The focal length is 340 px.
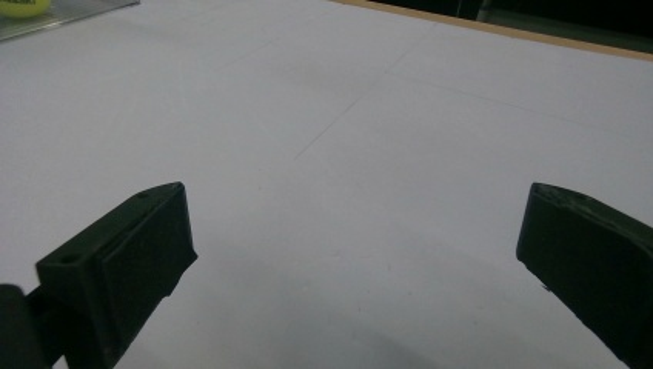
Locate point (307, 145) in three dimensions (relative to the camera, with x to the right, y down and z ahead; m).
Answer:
(-0.011, -0.024, 0.204)

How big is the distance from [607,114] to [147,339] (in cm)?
31.2

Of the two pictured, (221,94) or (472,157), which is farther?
(221,94)

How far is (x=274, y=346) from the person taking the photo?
119 millimetres

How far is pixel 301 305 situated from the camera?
13.1 centimetres

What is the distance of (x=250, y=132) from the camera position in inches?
8.32

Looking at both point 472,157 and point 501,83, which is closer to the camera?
point 472,157

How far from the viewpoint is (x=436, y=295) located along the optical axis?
5.32 inches

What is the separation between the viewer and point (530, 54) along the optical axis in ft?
1.023

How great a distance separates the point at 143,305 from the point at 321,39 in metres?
0.309

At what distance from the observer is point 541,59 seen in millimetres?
305

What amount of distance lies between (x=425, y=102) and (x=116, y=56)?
26.4 centimetres

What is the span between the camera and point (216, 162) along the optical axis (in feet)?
0.625

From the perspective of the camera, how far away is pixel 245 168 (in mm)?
187

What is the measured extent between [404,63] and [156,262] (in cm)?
27.1

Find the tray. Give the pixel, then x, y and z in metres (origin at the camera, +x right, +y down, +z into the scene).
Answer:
[70, 16], at (-0.270, -0.178, 0.351)

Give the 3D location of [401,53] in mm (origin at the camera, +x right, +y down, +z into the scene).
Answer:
(69, -121, 307)

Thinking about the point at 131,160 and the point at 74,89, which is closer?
the point at 131,160
